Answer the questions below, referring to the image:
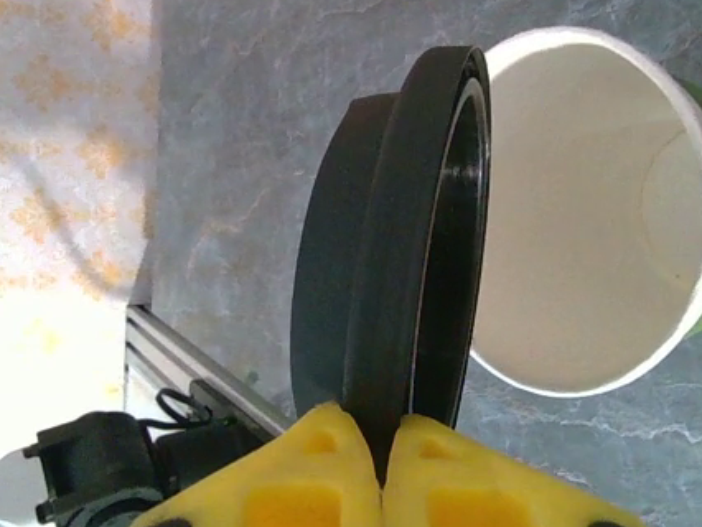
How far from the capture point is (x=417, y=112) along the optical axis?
10.1cm

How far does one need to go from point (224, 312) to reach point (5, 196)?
30.5 cm

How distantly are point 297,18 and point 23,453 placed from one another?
34.6 cm

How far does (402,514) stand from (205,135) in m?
0.549

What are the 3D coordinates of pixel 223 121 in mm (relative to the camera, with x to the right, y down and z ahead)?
(-109, -122, 549)

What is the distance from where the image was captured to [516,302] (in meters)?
0.192

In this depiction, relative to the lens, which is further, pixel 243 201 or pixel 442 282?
pixel 243 201

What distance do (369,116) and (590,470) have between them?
218 mm

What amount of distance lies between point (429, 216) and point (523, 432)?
23.7cm

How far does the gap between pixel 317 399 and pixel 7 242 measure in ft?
2.289

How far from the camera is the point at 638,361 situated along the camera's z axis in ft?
0.485

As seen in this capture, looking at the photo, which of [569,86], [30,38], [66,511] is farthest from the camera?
[30,38]

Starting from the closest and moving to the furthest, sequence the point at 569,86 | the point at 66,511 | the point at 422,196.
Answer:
the point at 422,196, the point at 569,86, the point at 66,511

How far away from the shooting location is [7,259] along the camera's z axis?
704 millimetres

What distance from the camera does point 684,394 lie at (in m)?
0.238

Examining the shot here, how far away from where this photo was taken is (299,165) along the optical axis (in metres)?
0.451

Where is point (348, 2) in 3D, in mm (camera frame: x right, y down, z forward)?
(-2, -164, 393)

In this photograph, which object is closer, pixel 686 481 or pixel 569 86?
pixel 569 86

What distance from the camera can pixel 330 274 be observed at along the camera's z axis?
0.104m

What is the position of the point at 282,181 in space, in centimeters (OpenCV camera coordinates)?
(-5.0, -6.0, 47.2)

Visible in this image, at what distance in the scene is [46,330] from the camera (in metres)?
0.742

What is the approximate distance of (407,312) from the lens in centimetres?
9.0
